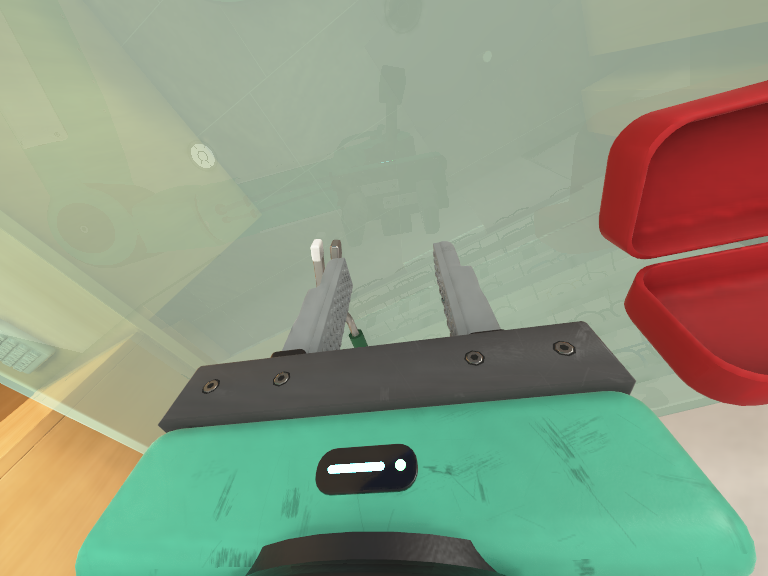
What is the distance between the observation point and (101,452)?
19.51 inches

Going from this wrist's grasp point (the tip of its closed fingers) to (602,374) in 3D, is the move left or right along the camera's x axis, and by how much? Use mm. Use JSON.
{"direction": "right", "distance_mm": 42}

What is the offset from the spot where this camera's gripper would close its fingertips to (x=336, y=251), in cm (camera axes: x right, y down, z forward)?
(-3.4, -1.0, 1.4)

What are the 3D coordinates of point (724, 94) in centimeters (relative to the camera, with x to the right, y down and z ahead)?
(15.5, -8.8, 13.0)

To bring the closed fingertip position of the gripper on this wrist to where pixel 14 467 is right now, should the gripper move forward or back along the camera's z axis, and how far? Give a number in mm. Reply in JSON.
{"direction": "forward", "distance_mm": 247}

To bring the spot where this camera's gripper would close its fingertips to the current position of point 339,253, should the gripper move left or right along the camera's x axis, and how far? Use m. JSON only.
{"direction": "left", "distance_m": 0.032}

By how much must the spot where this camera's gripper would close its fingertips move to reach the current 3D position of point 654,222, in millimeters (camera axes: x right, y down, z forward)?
(158, -26, 7)

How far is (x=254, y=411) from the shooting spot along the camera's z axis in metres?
0.07

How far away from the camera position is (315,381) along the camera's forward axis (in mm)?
73

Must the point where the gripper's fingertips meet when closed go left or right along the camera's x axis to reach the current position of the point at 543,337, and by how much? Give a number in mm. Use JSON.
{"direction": "right", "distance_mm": 36}

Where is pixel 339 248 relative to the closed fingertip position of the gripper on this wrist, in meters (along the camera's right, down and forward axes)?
(-0.032, -0.012, 0.015)

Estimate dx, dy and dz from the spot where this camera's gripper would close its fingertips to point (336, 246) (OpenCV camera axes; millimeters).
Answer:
(-33, -13, 13)

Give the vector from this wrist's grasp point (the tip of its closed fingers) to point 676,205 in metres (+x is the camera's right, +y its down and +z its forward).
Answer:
(0.166, -0.035, 0.002)

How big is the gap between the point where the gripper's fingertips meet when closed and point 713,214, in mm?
190

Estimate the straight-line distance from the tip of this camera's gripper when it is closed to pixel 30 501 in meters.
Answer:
0.65

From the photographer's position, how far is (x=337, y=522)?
47 millimetres

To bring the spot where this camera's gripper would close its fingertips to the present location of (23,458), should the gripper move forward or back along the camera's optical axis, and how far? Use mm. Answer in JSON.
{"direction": "forward", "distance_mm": 257}
